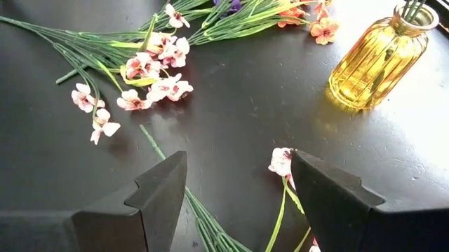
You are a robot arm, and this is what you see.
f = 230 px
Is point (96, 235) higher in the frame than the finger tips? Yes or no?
no

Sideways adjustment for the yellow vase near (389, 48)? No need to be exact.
5 inches right

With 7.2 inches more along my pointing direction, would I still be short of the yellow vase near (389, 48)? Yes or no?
no

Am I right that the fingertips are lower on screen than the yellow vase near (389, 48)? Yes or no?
yes

